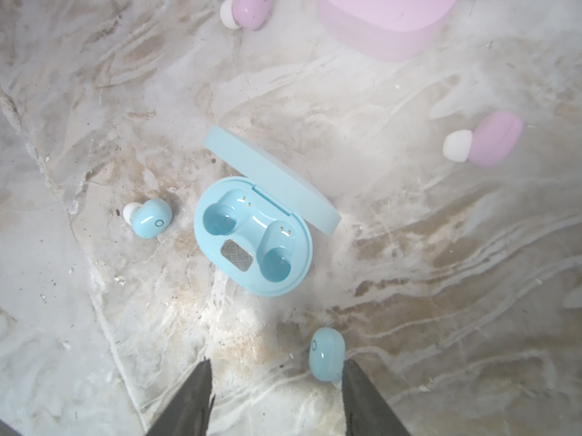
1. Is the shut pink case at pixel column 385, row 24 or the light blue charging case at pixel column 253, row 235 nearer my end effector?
the light blue charging case
